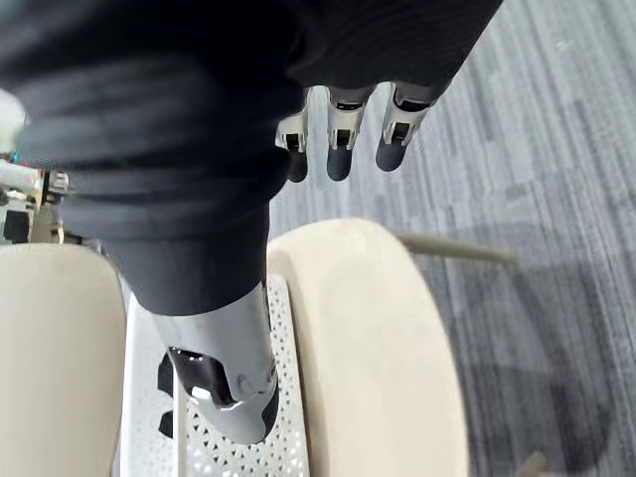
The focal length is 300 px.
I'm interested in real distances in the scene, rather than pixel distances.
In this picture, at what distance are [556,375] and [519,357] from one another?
2.35 inches

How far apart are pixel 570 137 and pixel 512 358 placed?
0.42m

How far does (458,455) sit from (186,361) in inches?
11.01

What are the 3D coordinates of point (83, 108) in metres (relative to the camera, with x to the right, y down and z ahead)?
(-0.030, -0.019, 0.040)

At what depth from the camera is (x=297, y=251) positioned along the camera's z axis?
0.40 meters

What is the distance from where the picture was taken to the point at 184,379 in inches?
2.76

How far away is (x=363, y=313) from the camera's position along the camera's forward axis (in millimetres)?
334

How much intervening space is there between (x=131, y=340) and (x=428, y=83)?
0.50 m

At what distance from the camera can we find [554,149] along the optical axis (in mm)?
548

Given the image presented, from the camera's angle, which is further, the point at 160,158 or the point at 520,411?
the point at 520,411

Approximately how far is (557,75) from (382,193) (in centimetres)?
41.5

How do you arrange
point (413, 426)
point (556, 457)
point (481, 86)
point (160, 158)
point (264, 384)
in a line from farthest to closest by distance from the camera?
point (481, 86)
point (556, 457)
point (413, 426)
point (264, 384)
point (160, 158)

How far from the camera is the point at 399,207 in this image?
776 millimetres

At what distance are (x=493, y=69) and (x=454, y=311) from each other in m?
0.53

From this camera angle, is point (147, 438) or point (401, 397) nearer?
point (401, 397)

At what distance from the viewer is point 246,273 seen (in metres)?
0.06

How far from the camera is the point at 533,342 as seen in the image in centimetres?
54.8

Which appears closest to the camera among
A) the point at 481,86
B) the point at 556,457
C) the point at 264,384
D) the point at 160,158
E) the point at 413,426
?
the point at 160,158

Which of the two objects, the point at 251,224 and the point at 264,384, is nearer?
the point at 251,224

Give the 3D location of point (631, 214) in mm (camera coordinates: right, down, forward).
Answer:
(509, -56, 466)

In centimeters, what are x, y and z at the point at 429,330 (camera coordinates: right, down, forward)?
(11.2, 7.6, 28.1)

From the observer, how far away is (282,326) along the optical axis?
14.21 inches

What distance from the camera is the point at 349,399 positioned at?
1.071 feet
